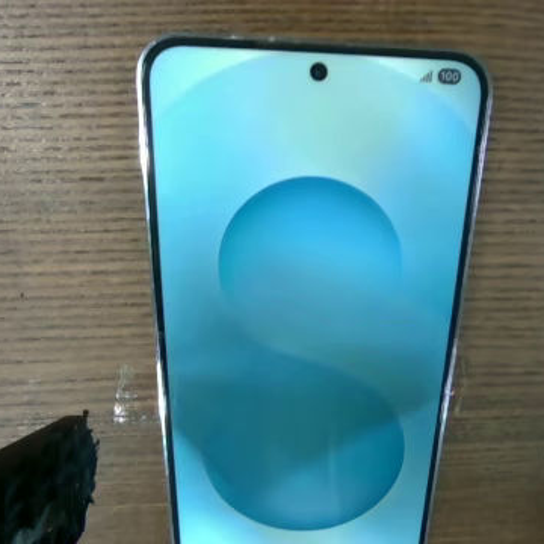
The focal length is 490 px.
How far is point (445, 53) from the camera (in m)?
0.105
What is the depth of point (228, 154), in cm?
10.5
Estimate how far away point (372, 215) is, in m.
0.113
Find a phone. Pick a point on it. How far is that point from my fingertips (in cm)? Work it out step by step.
Where the fingertips would meet: at (326, 446), depth ≈ 9.5 cm
Phone: at (312, 142), depth ≈ 10.4 cm
Forward = object depth − fingertip depth = 10.4 − 9.5 = 0.9 cm
Right of the fingertips ≈ -0.3 cm
Down from the fingertips ≈ -6.2 cm
Total distance = √(forward² + right² + down²) = √(0.9² + (-0.3)² + (-6.2)²) = 6.3 cm
